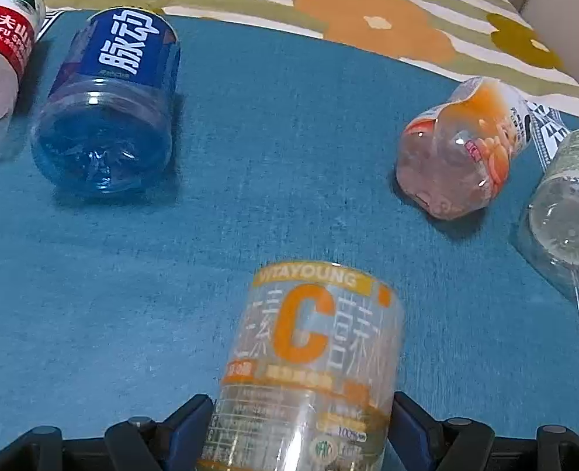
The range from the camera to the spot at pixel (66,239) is 7 in.
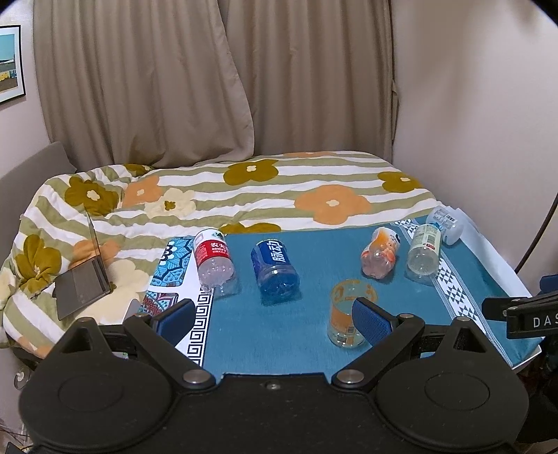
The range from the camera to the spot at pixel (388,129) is 55 in.
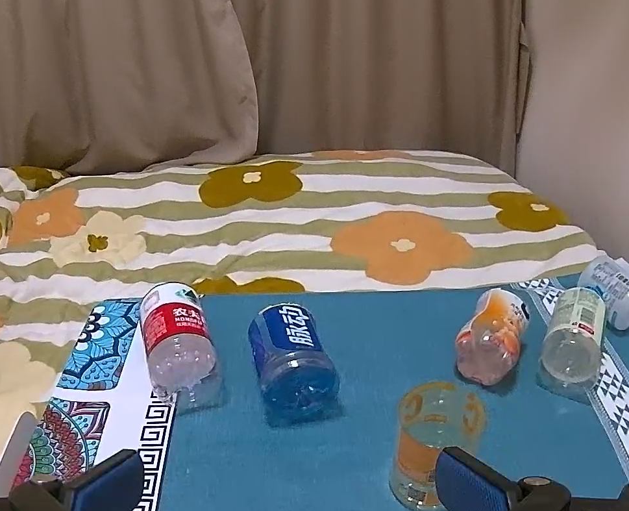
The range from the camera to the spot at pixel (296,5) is 53 in.
